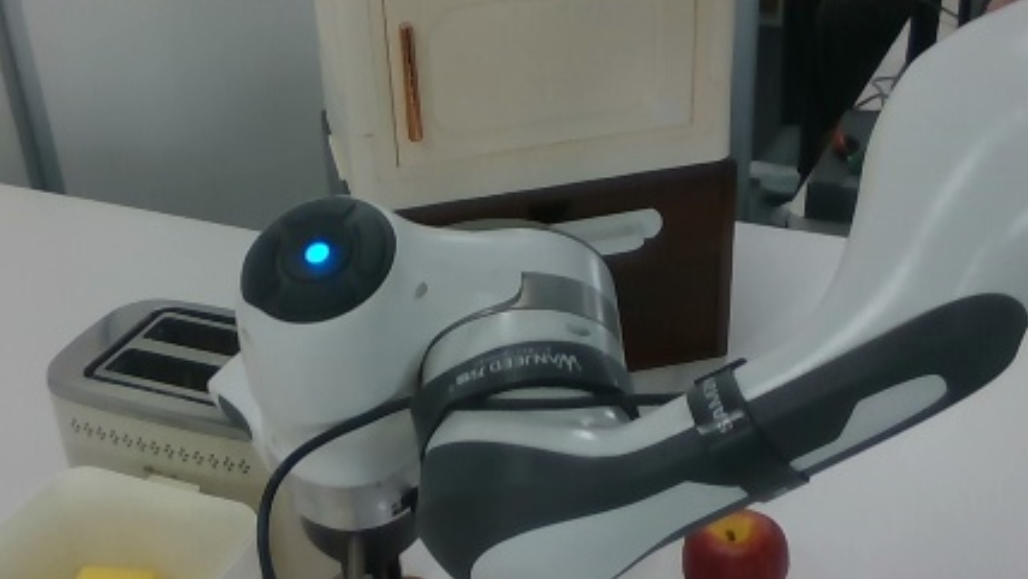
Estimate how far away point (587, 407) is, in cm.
61.8
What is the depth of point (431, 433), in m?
0.645
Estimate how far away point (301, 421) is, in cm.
66.7
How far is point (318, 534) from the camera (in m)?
0.787
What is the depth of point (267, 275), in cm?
63.1
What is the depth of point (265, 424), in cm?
72.0
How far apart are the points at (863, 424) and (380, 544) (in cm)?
29.4
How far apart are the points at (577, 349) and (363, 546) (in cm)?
20.5
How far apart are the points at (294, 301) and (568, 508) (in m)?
0.143
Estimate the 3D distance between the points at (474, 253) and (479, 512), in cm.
12.0
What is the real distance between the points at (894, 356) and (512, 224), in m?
0.199
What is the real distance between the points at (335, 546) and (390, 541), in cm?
3.0
